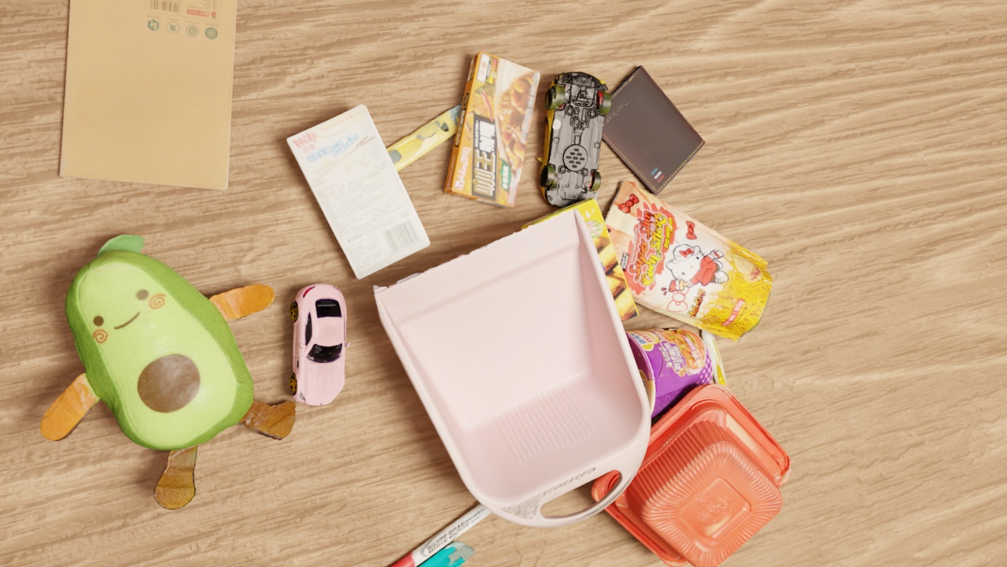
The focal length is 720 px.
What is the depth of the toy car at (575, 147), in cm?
80.3
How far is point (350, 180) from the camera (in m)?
0.72
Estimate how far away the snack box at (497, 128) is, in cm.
78.1
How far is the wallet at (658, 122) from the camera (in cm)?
84.6
